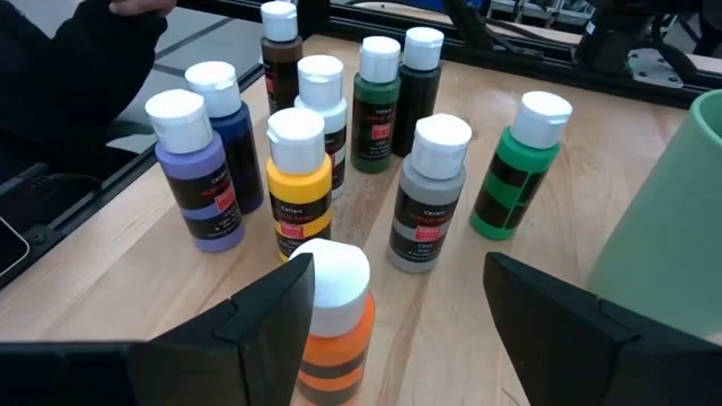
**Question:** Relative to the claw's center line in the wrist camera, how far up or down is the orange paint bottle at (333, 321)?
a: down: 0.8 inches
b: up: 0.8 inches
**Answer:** a

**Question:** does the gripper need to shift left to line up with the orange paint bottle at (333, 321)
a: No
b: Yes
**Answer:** b

